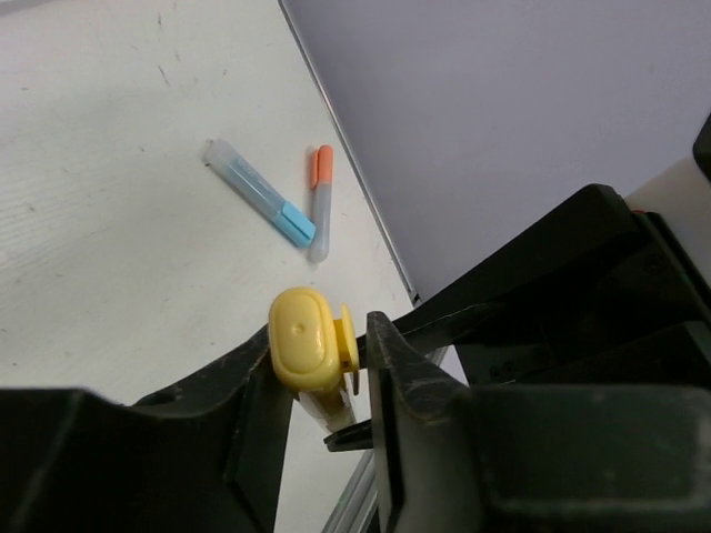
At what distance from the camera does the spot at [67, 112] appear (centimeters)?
Its depth is about 25.4cm.

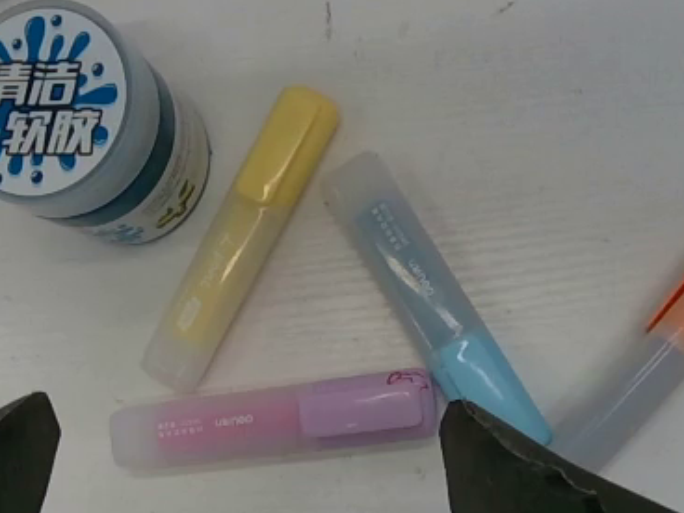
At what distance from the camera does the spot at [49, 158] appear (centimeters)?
Its depth is about 21.3cm.

